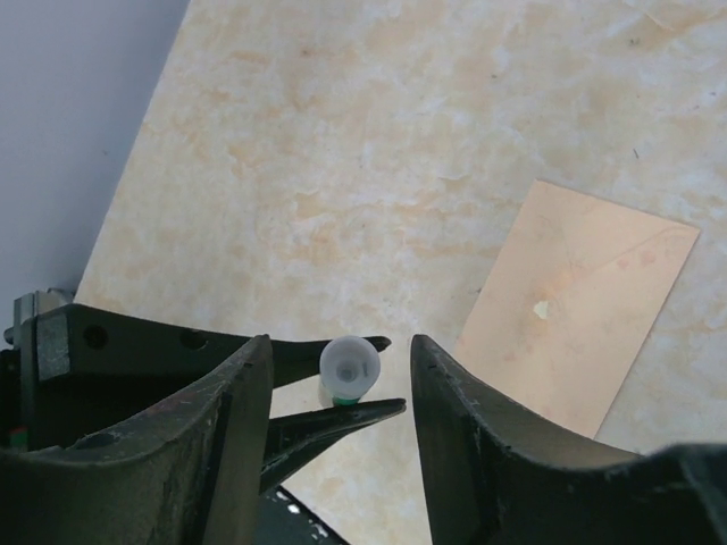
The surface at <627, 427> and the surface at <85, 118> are seventy-one centimetres apart.
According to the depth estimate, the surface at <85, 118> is sixty-five centimetres from the camera.
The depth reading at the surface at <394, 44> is forty-six centimetres.
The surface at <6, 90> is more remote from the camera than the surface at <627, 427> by twenty-six centimetres.
